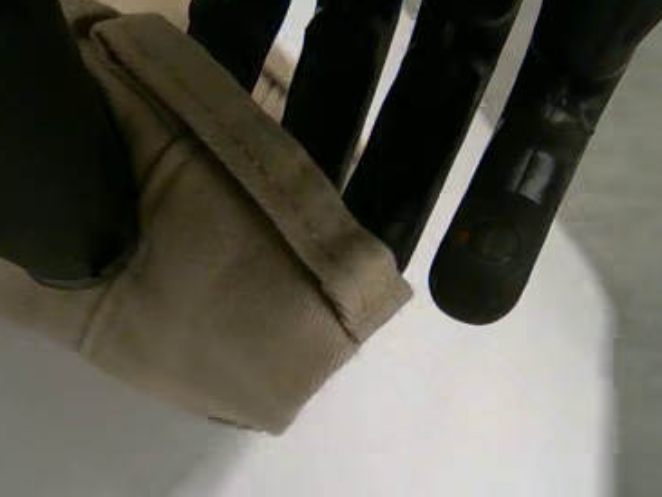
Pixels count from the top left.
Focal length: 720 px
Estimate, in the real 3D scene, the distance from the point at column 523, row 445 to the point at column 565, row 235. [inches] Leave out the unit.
13.2

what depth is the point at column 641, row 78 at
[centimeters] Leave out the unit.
60.4

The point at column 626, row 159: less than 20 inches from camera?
No.

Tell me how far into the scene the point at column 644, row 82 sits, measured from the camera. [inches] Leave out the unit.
23.8

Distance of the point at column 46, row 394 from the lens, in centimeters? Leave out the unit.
17.3

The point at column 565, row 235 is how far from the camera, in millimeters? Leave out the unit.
661

